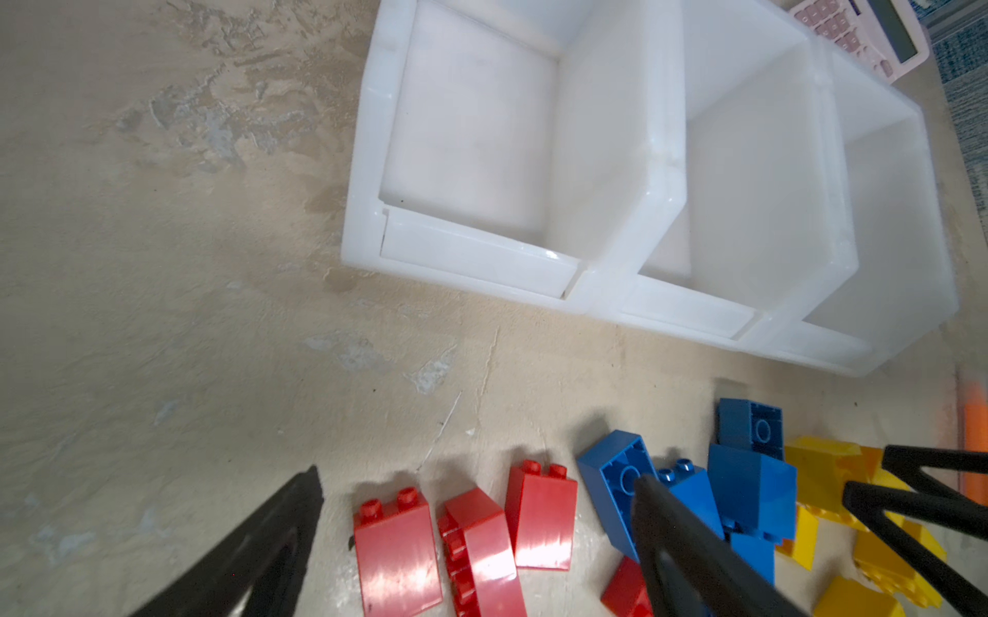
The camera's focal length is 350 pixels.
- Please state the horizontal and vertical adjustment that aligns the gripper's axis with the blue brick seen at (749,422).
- The gripper should go 172 mm right and 73 mm down.
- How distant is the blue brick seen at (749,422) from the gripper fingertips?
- 210 mm in a straight line.
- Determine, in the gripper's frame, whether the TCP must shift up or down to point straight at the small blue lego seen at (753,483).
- Shift down.
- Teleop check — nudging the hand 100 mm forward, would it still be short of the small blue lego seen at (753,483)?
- No
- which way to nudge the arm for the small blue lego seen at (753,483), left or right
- Right!
